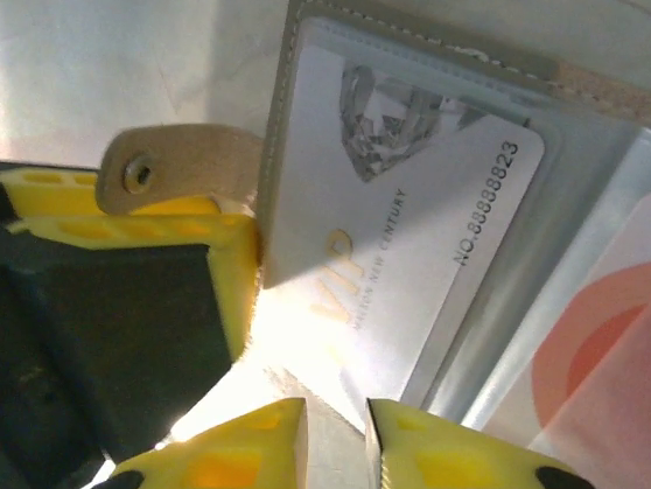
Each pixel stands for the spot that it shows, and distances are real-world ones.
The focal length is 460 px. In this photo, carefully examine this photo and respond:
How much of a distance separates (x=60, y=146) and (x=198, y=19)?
0.429 ft

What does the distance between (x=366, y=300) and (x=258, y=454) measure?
0.177ft

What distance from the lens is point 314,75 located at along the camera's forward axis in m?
0.108

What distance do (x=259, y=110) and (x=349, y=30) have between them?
0.036 meters

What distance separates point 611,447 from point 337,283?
0.221 ft

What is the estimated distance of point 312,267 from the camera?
123 millimetres

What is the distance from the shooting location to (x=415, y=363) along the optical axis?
11.1 centimetres

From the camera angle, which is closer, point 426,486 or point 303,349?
point 426,486

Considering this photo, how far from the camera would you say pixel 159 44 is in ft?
0.476

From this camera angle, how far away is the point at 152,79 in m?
0.153

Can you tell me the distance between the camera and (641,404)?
0.077 metres

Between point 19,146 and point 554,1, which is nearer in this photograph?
point 554,1

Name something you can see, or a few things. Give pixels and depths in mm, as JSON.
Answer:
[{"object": "whitish credit card", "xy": [399, 236], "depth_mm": 103}, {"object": "whitish-grey rectangular plastic card", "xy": [394, 200], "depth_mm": 101}, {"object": "flat grey stitched card holder", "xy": [286, 84], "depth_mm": 114}]

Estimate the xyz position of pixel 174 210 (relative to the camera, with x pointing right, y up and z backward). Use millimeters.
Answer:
(-46, 10, -140)

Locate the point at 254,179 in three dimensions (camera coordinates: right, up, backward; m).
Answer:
(-0.020, 0.019, -0.131)

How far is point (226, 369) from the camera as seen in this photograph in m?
0.119

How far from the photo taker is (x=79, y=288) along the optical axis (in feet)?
0.278
